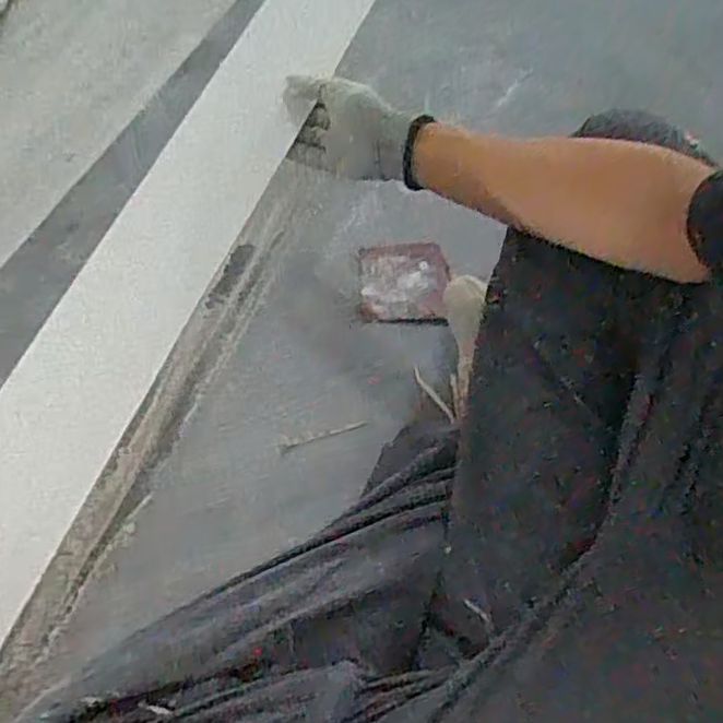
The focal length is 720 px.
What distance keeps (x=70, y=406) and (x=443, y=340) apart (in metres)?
0.390

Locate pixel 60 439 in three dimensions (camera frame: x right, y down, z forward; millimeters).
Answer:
(-249, 65, 599)

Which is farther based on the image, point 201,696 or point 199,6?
point 199,6

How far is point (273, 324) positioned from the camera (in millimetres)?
819

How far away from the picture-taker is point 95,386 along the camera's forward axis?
24.35 inches

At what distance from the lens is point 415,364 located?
0.786 metres

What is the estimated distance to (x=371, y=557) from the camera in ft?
1.708

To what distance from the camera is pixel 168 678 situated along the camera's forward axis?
421 millimetres

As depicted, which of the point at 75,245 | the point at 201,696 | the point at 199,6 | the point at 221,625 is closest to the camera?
the point at 201,696

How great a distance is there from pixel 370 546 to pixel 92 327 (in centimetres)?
30.3

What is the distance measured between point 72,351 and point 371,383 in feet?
1.008

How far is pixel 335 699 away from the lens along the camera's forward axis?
0.430 m

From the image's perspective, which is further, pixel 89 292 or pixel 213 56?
pixel 213 56

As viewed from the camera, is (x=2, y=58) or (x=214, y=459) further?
(x=2, y=58)

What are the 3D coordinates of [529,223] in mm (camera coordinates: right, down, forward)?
(159, -131, 685)

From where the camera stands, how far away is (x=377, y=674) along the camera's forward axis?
0.445m

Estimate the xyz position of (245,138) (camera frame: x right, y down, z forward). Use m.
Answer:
(-0.117, -0.224, 0.728)

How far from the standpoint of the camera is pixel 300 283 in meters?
0.853

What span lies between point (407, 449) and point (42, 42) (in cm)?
94.1

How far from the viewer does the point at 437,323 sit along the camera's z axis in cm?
81.1

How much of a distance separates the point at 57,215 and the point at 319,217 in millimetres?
323

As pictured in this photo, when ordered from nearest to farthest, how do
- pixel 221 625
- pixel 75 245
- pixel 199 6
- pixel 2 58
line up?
1. pixel 221 625
2. pixel 75 245
3. pixel 2 58
4. pixel 199 6

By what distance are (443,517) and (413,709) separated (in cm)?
16.5
